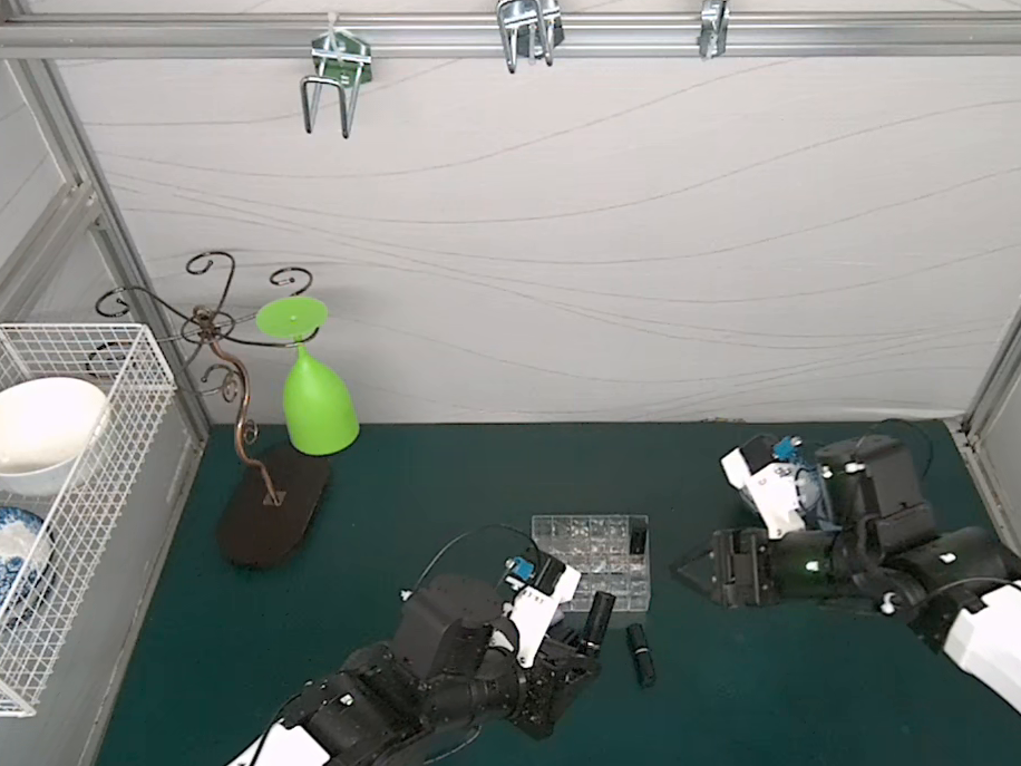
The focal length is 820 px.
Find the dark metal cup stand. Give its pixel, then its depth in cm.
(266, 522), 110.1 cm
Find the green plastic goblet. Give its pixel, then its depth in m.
(321, 419), 0.944 m
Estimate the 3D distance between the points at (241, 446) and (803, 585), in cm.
69.5
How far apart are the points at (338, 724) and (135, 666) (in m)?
0.555
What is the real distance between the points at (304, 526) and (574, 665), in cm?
55.0
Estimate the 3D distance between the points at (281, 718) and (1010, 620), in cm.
48.0
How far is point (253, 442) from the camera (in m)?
1.036
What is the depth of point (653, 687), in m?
0.963
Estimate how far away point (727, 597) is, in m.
0.691
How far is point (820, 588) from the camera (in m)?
0.662
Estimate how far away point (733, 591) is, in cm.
69.3
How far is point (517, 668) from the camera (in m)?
0.663
